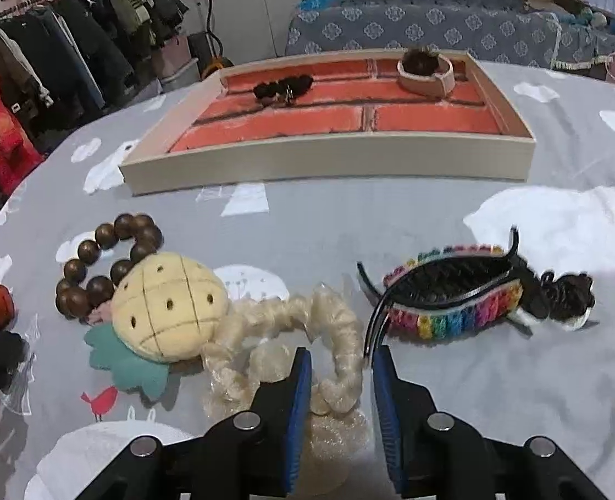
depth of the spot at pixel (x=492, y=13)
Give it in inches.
Roughly 42.9 inches from the viewpoint.
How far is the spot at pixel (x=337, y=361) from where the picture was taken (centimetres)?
Estimated at 13.0 centimetres.
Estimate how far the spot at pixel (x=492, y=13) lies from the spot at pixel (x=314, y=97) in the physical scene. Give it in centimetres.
Somewhere around 142.4 centimetres.
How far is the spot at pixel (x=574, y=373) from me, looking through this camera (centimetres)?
Looks like 11.1 centimetres.
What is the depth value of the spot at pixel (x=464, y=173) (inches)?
It's about 8.4 inches away.
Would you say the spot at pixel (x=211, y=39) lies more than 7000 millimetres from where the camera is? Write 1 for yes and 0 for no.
0
